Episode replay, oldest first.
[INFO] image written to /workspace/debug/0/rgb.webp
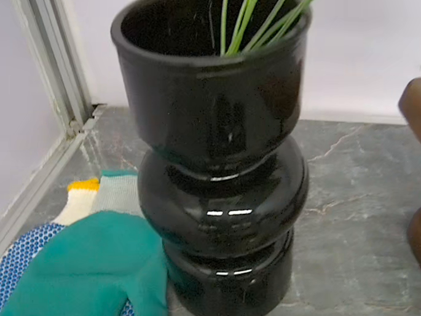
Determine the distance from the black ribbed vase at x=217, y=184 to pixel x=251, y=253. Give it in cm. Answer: ~4.7 centimeters
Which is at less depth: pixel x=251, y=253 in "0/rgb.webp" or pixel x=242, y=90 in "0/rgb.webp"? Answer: Pixel x=242, y=90 in "0/rgb.webp"
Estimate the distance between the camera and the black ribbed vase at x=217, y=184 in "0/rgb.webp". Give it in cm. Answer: ~22.0 centimeters
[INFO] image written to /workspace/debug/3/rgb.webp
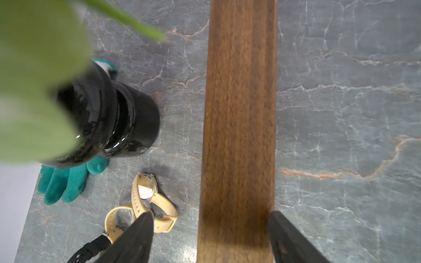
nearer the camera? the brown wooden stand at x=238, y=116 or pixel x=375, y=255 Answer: The brown wooden stand at x=238, y=116
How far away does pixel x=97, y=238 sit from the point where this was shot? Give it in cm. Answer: ~22.3 centimeters
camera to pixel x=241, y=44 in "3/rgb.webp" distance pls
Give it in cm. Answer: ~10.9 centimeters
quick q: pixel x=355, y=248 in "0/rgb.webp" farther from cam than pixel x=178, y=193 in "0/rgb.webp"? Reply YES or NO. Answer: YES
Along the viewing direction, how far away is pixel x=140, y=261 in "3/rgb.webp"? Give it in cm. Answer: ~8.0 centimeters
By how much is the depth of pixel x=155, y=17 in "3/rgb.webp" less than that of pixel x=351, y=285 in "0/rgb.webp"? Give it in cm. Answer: 4.7 centimeters
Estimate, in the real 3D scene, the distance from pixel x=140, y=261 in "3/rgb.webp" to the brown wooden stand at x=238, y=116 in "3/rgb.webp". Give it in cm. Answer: ~9.5 centimeters
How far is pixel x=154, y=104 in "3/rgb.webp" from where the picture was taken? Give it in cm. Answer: ~22.2 centimeters
